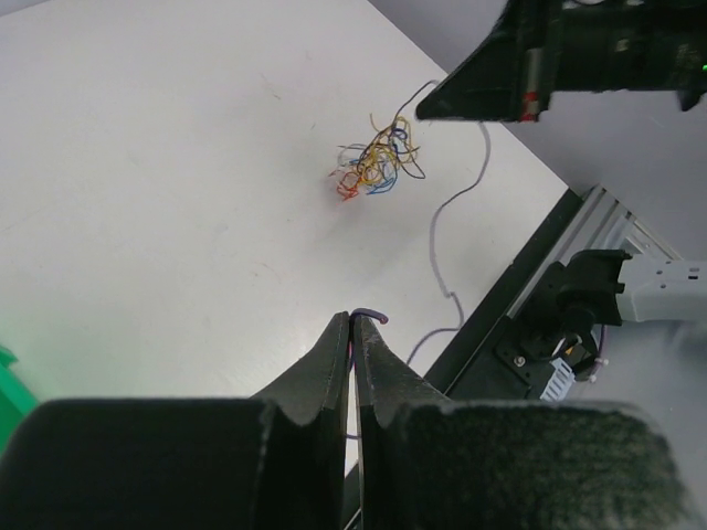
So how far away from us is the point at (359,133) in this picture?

The depth is 64.6 cm.

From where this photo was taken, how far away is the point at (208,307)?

Close to 48.7 cm.

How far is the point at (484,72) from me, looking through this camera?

32.7 cm from the camera.

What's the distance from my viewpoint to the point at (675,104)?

61.5 cm or so.

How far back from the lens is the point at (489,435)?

The camera is 3.2 cm from the point at (489,435).

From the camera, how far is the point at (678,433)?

Roughly 61.5 cm.

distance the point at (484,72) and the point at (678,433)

roughly 60.3 cm

